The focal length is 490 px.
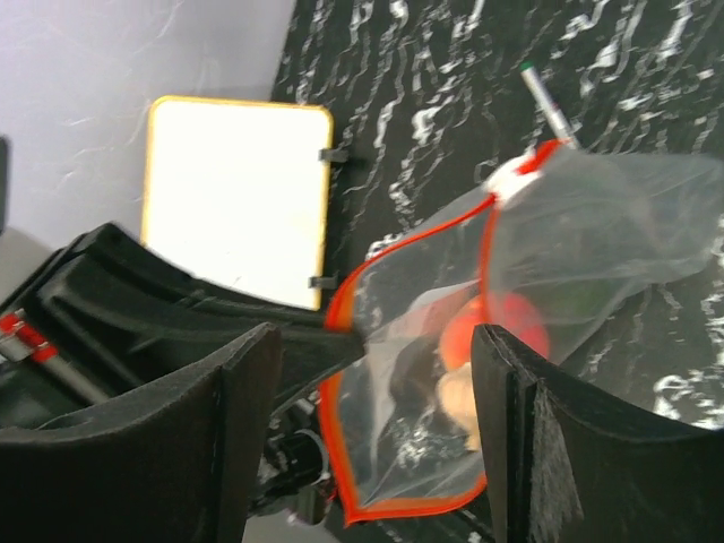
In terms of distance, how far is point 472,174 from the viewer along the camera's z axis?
0.477 meters

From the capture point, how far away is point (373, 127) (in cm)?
55.6

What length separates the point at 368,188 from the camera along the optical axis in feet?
1.835

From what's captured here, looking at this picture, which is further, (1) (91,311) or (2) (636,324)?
(2) (636,324)

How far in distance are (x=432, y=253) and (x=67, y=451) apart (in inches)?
6.53

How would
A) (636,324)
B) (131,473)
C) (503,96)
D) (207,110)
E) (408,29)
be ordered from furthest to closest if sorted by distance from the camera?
(207,110)
(408,29)
(503,96)
(636,324)
(131,473)

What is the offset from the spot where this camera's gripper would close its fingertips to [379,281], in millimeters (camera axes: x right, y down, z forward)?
(4, -15, 58)

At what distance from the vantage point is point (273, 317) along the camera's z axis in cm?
21.6

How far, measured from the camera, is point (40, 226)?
22.23 inches

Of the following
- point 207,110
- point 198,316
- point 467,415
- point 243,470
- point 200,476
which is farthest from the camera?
point 207,110

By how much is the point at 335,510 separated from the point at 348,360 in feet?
1.442

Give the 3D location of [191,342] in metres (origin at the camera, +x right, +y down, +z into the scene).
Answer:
(-0.066, 0.028, 0.196)

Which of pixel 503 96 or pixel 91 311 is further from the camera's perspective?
pixel 503 96

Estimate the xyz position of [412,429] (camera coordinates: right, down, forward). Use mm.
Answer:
(24, 76, 233)

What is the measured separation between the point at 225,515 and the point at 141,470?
1.44 inches

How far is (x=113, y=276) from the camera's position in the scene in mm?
196

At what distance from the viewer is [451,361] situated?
0.700ft

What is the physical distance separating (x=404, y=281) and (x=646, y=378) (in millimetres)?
283

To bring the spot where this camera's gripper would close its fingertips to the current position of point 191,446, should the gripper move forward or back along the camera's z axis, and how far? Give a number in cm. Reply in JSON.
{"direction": "back", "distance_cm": 7.1}

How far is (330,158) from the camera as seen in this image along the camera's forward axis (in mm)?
553

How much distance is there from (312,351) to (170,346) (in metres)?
0.056

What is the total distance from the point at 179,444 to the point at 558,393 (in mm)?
63

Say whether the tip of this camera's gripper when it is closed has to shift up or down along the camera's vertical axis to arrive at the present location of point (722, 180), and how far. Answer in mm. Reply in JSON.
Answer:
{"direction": "up", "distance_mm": 88}

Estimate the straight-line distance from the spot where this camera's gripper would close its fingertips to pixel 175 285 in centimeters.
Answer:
10.2

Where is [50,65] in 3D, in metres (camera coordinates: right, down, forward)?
(-0.311, -0.207, 0.516)

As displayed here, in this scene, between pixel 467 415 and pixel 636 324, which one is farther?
pixel 636 324

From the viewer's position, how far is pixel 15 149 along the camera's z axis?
0.521 m
